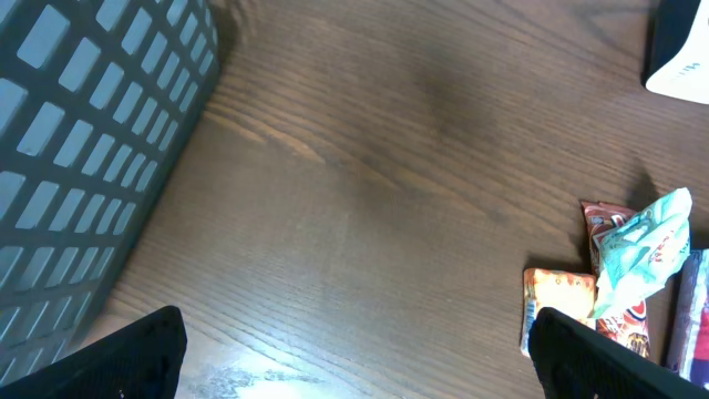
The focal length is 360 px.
how far the spot at pixel 472,285 from the spot at pixel 154,142
In mm, please.
292 mm
how far the spot at pixel 368,103 from the spot at pixel 687,152
In mm, please.
321 mm
how far the spot at pixel 244,103 from the spot at pixel 660,347
In mm, please.
448 mm
Say the depth of the spot at pixel 687,152. In mm, please.
355 mm
Say the depth of the spot at pixel 244,103. In mm, please.
352 mm
What's the depth to the spot at pixel 472,285, in mm?
328 mm
